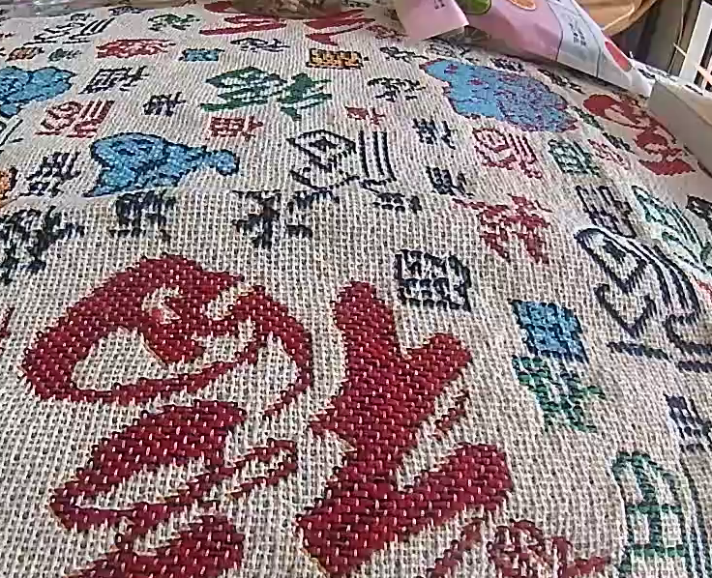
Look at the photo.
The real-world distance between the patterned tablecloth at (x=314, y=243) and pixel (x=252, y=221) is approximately 0.8 inches.
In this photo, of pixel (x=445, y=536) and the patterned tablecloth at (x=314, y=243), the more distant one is the patterned tablecloth at (x=314, y=243).
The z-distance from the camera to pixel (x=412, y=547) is 4.6 inches.
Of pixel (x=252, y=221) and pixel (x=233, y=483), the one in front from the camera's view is pixel (x=233, y=483).
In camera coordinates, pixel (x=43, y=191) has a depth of 7.8 inches.
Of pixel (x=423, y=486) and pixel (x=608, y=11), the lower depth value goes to pixel (x=423, y=486).
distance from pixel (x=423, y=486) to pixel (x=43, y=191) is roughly 6.6 inches
